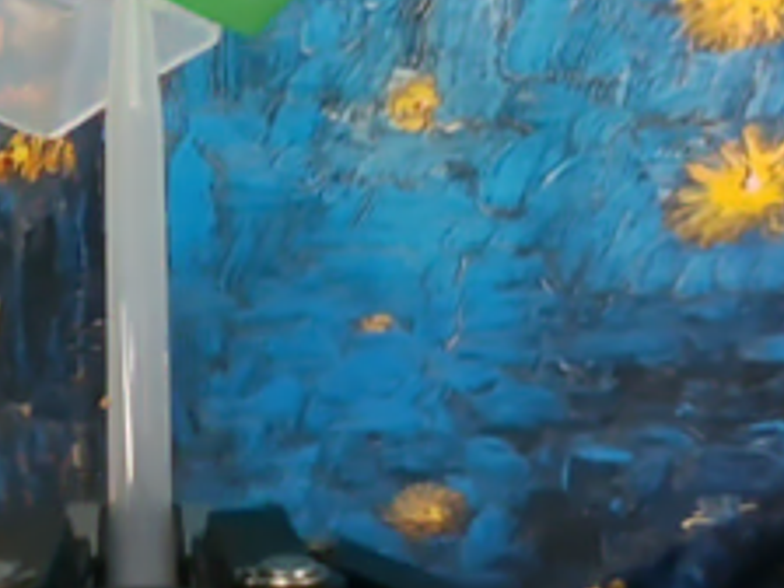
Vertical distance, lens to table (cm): 34.6
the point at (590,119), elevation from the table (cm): 0.0
